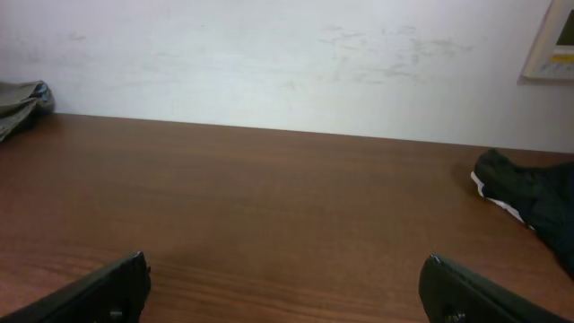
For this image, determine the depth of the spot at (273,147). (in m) Roughly 0.565 metres.
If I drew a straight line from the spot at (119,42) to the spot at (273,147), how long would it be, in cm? Roughly 39.3 centimetres.
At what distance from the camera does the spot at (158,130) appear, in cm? Roughly 62.2 centimetres.
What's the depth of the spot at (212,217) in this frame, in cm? Roughly 38.1 centimetres.
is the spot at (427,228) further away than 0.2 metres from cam Yes.
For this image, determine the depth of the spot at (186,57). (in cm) Roughly 60.0 centimetres.
